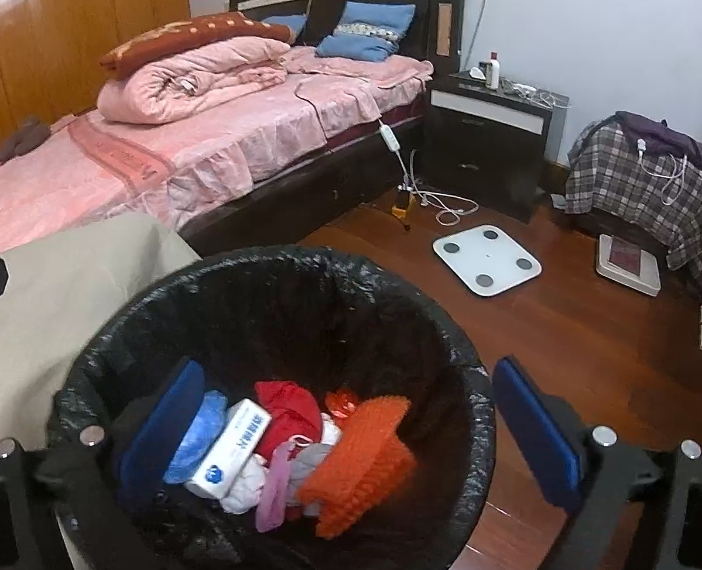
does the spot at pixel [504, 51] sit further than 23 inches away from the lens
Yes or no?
Yes
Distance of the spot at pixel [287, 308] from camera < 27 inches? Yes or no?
Yes
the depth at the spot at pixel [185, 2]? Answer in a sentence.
It's 91.4 inches away.
